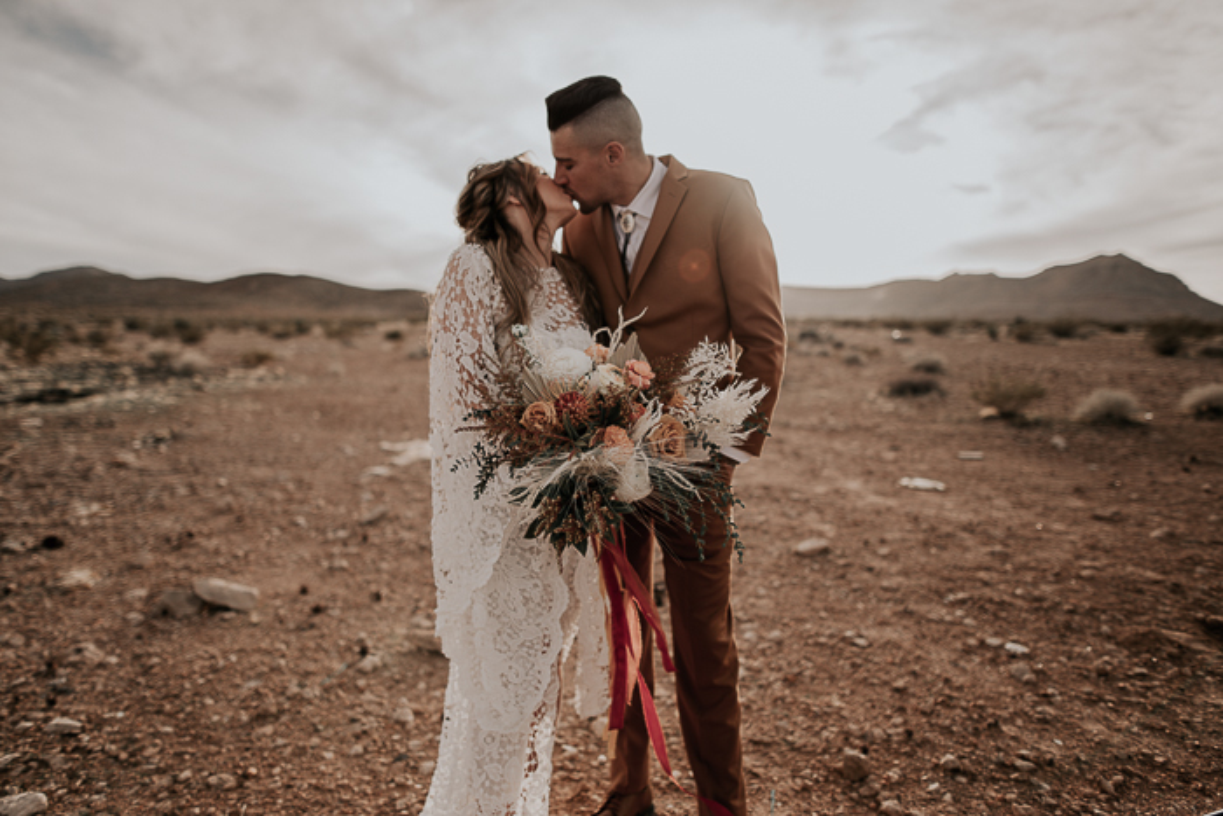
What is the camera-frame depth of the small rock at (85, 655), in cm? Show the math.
Opposite edges: (69, 652), (105, 655)
Actual size parallel to the image plane ≈ 20.6 cm
Apparent size = √((105 - 69)² + (655 - 652)²) = 36 px
Focal length ≈ 570 px
Depth = focal length · actual size / apparent size = 570 · 20.6 / 36 = 326.2 cm
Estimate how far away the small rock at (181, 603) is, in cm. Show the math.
Opposite edges: (158, 599), (202, 606)
Actual size parallel to the image plane ≈ 29.5 cm
Apparent size = √((202 - 158)² + (606 - 599)²) = 45 px
Depth = focal length · actual size / apparent size = 570 · 29.5 / 45 = 373.7 cm
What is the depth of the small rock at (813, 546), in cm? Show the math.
Opposite edges: (793, 551), (829, 543)
Actual size parallel to the image plane ≈ 29.6 cm
Apparent size = √((829 - 793)² + (551 - 543)²) = 37 px
Depth = focal length · actual size / apparent size = 570 · 29.6 / 37 = 456.0 cm
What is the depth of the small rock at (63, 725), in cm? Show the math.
Opposite edges: (44, 725), (81, 729)
Actual size parallel to the image plane ≈ 17.7 cm
Apparent size = √((81 - 44)² + (729 - 725)²) = 37 px
Depth = focal length · actual size / apparent size = 570 · 17.7 / 37 = 272.7 cm
